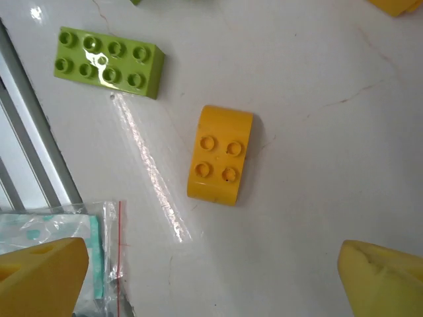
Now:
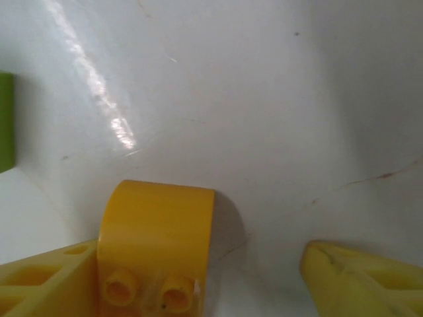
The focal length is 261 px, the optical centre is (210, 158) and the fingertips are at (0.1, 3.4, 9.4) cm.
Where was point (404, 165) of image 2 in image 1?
[351, 95]
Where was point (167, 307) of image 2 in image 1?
[228, 152]
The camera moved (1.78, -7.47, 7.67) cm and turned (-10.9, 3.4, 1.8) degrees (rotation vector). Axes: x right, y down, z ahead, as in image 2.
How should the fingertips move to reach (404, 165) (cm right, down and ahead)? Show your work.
Same point in image 1: (351, 95)
Lens distortion: small
Without the rotation = (351, 95) rotated by (10.9, -3.4, -1.8) degrees = (337, 38)
Disparity in y = 38 − 165 = -127 px
Pixels from centre = 38 − 158 = -120 px
Depth = (focal length × move down − pixels from centre × move ahead) ÷ disparity = (261 × (-7.47) − (-120) × 7.67) ÷ (-127) = (-1949.67 − (-920.4)) ÷ (-127) = -1029.27 ÷ (-127) = 8.1 cm
Right of the camera = (x − centre x) × depth ÷ focal length = (404 − 210) × 8.1 ÷ 261 = 6.0 cm
Down from the camera = (y − centre y) × depth ÷ focal length = (165 − 158) × 8.1 ÷ 261 = 0.2 cm
From the fingertips = (right, down, depth) − fingertips = (6.0, 0.2, 8.1) − (0.1, 3.4, 9.4) = (5.9, -3.2, -1.3) cm
If I closed now, would that point be between the fingertips? no
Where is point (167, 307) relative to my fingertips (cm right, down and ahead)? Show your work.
Same point in image 1: (228, 152)
Lens distortion: small
Without the rotation = (228, 152) rotated by (10.9, -3.4, -1.8) degrees = (212, 101)
Disparity in y = 101 − 307 = -206 px
Pixels from centre = 101 − 158 = -57 px
Depth = (focal length × move down − pixels from centre × move ahead) ÷ disparity = (261 × (-7.47) − (-57) × 7.67) ÷ (-206) = (-1949.67 − (-437.19)) ÷ (-206) = -1512.48 ÷ (-206) = 7.3 cm
Right of the camera = (x − centre x) × depth ÷ focal length = (167 − 210) × 7.3 ÷ 261 = -1.2 cm
Down from the camera = (y − centre y) × depth ÷ focal length = (307 − 158) × 7.3 ÷ 261 = 4.2 cm
From the fingertips = (right, down, depth) − fingertips = (-1.2, 4.2, 7.3) − (0.1, 3.4, 9.4) = (-1.3, 0.8, -2.1) cm
If I closed now, would that point be between the fingertips? yes
